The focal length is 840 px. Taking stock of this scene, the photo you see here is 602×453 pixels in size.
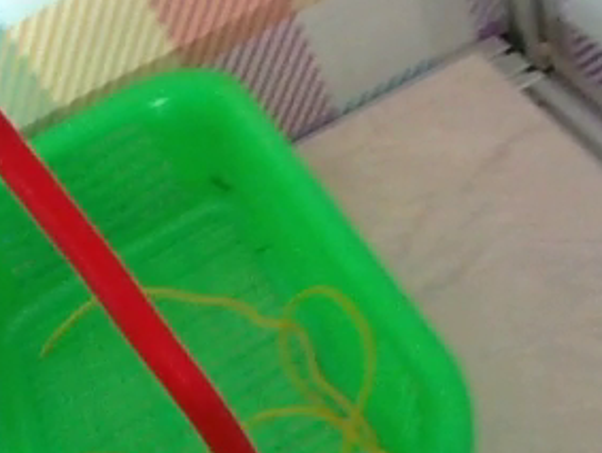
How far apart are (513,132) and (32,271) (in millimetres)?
342

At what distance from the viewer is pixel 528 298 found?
471 mm

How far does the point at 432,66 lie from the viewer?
2.183 feet

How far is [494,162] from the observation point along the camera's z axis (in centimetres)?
55.0

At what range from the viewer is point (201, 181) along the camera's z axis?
0.59 meters

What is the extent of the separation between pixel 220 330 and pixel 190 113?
144mm

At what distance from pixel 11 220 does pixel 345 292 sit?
0.864ft

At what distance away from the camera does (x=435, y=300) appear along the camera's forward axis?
490 mm

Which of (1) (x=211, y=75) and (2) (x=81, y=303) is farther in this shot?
(2) (x=81, y=303)

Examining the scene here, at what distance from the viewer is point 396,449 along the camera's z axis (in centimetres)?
41.1

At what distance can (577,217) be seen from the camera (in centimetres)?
49.8

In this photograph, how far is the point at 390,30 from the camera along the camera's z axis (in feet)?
2.09

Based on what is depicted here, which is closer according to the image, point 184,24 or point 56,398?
point 56,398

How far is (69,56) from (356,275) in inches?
10.89

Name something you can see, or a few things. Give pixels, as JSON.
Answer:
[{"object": "red cable", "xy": [160, 358]}]

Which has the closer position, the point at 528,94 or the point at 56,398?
the point at 56,398

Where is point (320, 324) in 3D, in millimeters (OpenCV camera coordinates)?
(11, 57, 483)

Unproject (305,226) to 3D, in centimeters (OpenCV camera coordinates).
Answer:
(0.2, 0.1, 44.0)
